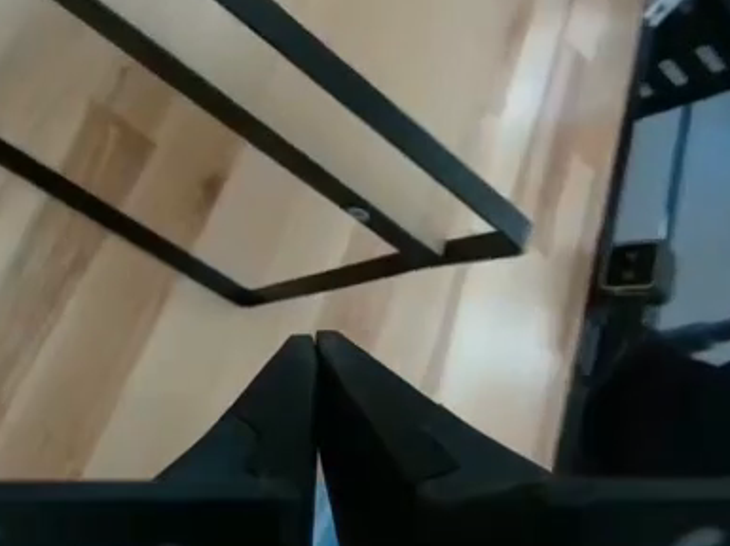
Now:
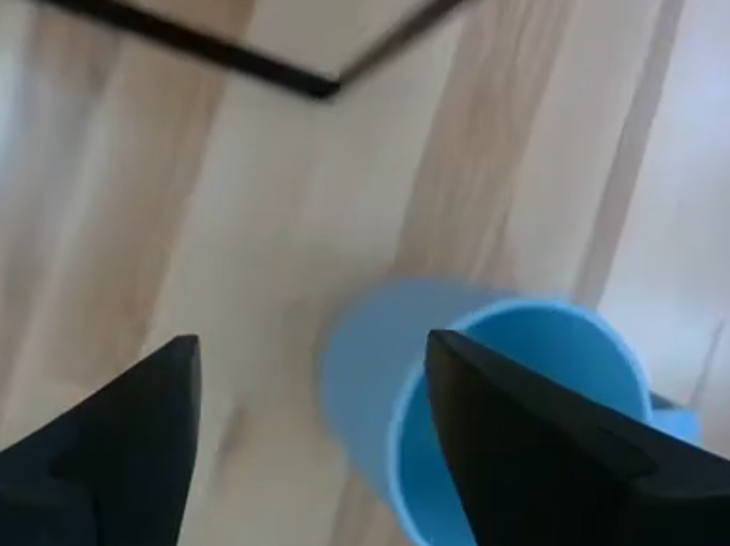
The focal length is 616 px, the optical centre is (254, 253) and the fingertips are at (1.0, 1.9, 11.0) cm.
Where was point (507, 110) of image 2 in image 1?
[365, 316]
